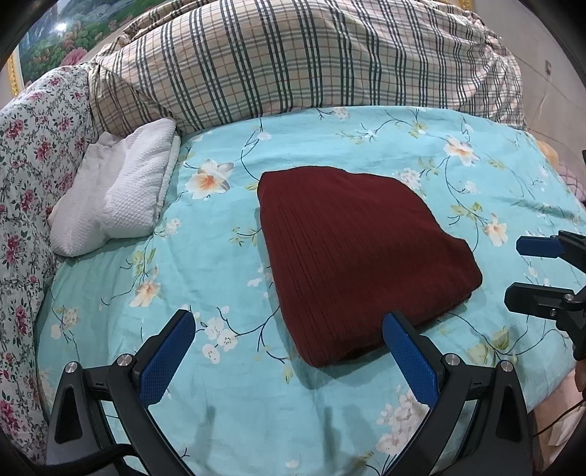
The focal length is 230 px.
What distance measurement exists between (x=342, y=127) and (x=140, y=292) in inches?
20.41

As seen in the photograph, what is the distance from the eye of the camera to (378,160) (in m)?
0.402

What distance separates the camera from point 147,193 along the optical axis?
13.90 inches

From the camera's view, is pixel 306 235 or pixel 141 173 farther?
pixel 141 173

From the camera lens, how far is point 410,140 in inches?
16.68

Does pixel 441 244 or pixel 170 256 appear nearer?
pixel 441 244

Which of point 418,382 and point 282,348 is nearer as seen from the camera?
point 418,382

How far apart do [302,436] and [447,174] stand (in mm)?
504

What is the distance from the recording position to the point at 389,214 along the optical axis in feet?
0.802

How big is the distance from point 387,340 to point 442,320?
17.6cm

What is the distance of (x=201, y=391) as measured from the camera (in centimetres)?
19.4

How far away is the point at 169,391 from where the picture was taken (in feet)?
0.631

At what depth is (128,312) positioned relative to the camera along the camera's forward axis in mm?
257

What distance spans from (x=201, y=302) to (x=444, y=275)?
288mm

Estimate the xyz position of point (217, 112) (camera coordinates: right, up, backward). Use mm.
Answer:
(-172, 321, -461)

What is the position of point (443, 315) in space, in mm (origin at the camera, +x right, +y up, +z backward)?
(184, -84, -214)

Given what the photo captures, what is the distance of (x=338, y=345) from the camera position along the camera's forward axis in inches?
6.66

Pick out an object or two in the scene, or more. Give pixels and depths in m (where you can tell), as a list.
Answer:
- dark red knit garment (352, 253): 0.206 m
- floral pillow (33, 147)
- folded white textured cloth (114, 190): 0.320 m
- turquoise floral bedsheet (205, 256): 0.308 m
- plaid quilt (293, 59): 0.378 m
